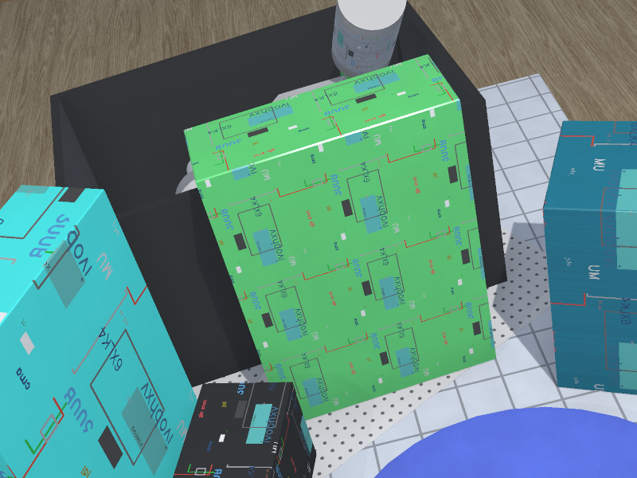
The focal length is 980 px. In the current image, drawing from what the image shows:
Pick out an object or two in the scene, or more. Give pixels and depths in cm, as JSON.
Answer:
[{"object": "bottle", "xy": [365, 34], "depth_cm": 68.1}, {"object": "box", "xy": [351, 233], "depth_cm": 61.3}]

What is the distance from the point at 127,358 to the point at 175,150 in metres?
0.272

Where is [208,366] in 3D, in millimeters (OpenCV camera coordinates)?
(-84, 97, 747)

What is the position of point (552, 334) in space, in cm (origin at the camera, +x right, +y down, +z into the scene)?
(17.2, 7.0, 72.0)

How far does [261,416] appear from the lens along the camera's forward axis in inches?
24.25

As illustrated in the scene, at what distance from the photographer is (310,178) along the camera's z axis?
58.1 cm

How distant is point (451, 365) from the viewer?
70.6 cm

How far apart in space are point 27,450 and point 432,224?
0.277 meters

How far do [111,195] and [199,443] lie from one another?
0.322 m

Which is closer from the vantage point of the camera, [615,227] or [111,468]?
[615,227]

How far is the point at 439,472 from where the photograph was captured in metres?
0.634

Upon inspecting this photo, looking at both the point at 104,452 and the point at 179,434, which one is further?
the point at 179,434

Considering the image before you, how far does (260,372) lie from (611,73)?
2.052m

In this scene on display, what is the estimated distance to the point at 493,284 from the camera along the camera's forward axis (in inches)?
30.31

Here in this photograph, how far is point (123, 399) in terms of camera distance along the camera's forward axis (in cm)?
62.7

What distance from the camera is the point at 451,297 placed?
666 millimetres

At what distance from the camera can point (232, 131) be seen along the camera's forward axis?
59.7 cm

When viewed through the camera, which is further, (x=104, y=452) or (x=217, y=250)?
(x=217, y=250)
